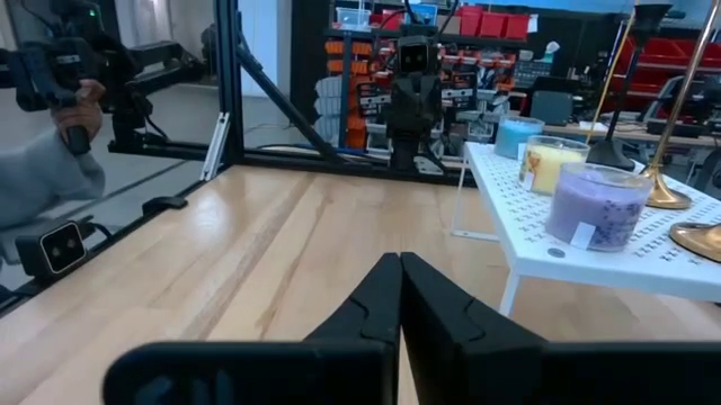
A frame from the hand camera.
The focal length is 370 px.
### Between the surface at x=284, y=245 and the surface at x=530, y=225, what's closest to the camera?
The surface at x=530, y=225

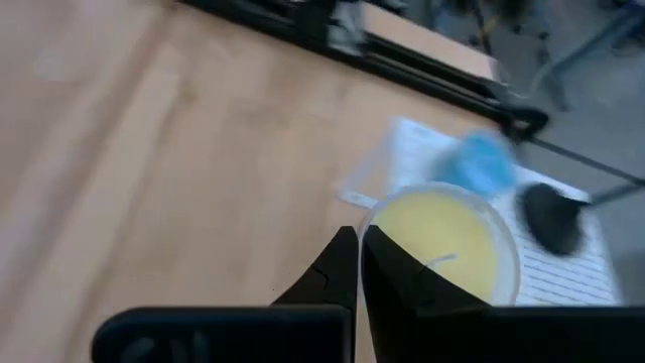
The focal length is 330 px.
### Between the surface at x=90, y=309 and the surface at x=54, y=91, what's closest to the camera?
The surface at x=90, y=309

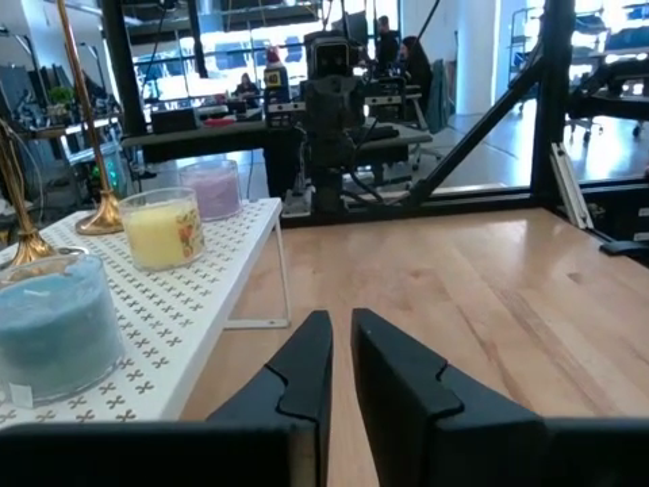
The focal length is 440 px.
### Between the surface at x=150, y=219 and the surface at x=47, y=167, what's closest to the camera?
The surface at x=150, y=219

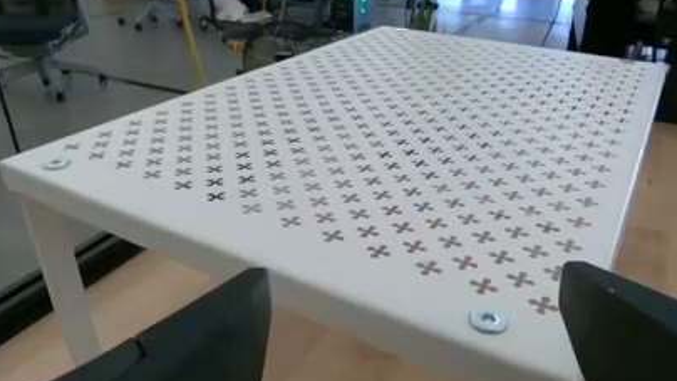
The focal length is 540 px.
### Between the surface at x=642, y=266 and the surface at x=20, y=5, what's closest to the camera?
The surface at x=642, y=266

